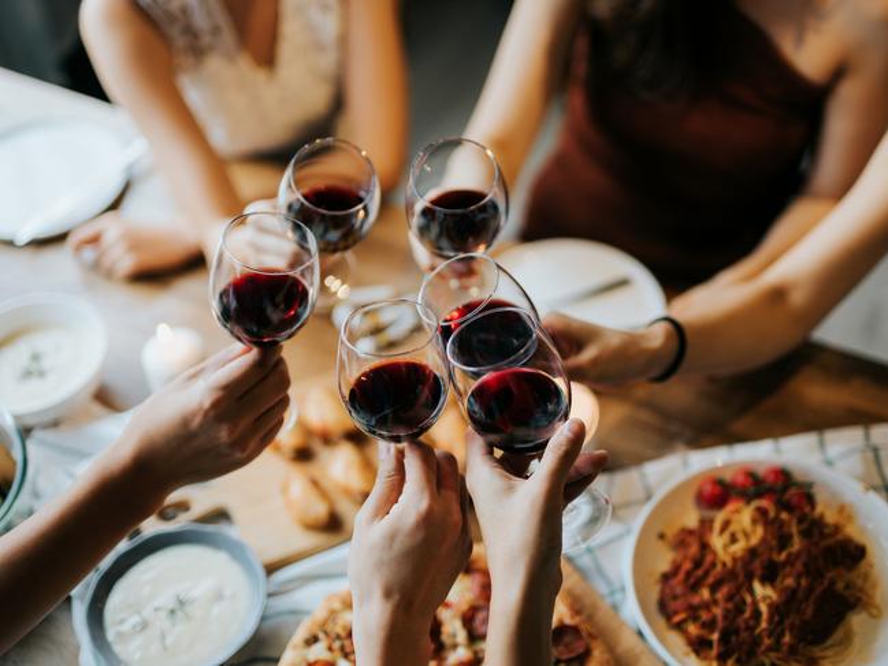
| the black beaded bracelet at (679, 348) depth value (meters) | 1.35 |
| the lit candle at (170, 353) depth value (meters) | 1.39 |
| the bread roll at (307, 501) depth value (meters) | 1.31 |
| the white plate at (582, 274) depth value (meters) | 1.49 |
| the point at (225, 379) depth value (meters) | 1.17 |
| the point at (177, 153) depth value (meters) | 1.56 |
